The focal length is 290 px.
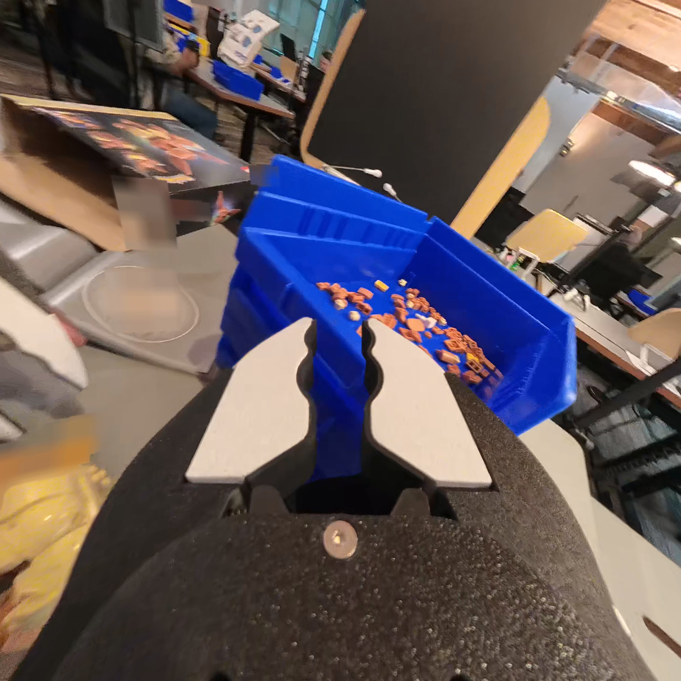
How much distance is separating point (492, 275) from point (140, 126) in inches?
25.03

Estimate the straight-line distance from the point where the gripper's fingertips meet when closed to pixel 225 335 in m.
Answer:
0.174

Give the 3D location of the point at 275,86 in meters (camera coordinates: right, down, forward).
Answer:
(-0.919, -3.606, 4.054)

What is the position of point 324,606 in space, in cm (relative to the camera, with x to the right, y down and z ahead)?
(-0.2, 3.9, 4.2)

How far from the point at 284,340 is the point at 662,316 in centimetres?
187.6

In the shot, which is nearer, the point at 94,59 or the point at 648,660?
the point at 648,660

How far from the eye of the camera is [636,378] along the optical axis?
137.6 cm

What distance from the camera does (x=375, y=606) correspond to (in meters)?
0.043

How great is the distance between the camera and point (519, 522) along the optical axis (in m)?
0.056

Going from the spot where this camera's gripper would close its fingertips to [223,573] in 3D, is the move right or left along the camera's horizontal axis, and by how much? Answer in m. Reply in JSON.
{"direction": "left", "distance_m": 0.018}

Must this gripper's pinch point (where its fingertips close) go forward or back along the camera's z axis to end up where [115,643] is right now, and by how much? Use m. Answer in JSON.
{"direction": "back", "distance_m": 0.106}

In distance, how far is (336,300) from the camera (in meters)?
0.291

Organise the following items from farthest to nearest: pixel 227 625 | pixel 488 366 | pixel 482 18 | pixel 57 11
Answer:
pixel 57 11, pixel 482 18, pixel 488 366, pixel 227 625

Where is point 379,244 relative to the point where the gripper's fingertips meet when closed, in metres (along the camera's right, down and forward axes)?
(0.046, -0.105, 0.194)

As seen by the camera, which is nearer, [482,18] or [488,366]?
[488,366]

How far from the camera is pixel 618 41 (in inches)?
157.41

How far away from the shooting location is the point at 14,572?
150mm

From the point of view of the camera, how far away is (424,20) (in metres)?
0.414

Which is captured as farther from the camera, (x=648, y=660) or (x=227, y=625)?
(x=648, y=660)

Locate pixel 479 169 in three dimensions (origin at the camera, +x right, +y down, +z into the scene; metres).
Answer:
(0.208, -0.258, 0.430)

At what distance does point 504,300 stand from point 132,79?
86.15 inches

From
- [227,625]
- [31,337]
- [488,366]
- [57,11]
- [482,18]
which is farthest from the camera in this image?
[57,11]

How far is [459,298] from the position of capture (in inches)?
15.38

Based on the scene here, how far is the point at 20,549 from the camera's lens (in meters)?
0.131

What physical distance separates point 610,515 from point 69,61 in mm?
3288

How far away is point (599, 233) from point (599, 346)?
2.991 ft

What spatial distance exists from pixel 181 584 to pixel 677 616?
0.776 m
